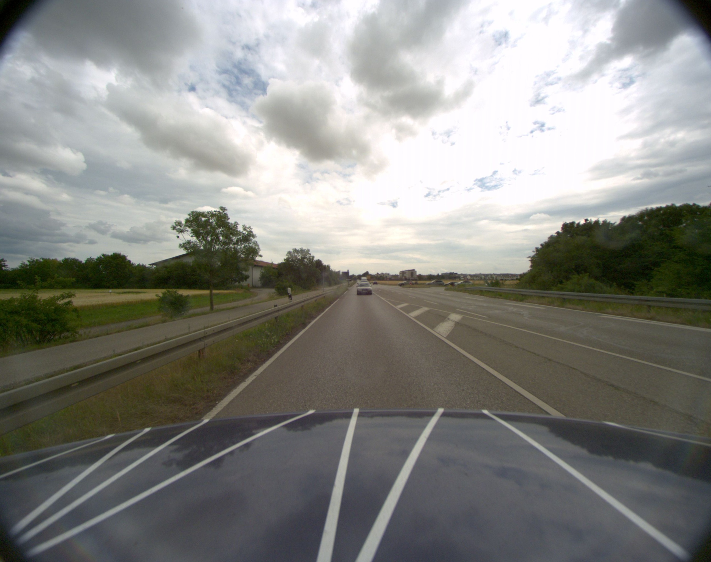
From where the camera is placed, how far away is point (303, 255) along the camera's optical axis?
161ft

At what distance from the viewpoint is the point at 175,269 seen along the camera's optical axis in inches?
2025

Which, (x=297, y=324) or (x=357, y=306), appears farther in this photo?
(x=357, y=306)

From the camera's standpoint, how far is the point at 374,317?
1148cm

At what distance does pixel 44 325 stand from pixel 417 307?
1516 centimetres

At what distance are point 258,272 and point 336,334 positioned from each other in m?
66.3

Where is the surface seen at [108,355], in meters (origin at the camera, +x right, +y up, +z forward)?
(-6.30, -1.82, 6.32)

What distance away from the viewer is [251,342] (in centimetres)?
611

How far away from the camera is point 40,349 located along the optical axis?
7530 millimetres

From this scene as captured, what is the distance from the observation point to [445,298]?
68.1ft

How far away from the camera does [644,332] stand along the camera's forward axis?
7063mm

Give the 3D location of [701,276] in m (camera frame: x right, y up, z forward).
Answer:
(16.26, 0.36, 11.78)

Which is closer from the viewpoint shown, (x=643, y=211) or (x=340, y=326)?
(x=340, y=326)

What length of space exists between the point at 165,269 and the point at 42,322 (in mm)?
54511

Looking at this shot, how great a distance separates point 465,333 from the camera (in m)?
7.64

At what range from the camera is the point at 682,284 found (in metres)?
13.0

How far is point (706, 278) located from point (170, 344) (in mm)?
22316

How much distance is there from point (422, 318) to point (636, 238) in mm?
24379

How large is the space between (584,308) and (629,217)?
26327 millimetres

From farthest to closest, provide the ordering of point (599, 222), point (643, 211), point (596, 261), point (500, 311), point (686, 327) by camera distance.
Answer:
1. point (599, 222)
2. point (643, 211)
3. point (596, 261)
4. point (500, 311)
5. point (686, 327)

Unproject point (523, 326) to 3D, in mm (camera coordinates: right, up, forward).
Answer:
(5514, -1416, 8262)

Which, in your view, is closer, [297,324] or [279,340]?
[279,340]

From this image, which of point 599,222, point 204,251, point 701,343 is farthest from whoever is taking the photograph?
point 599,222
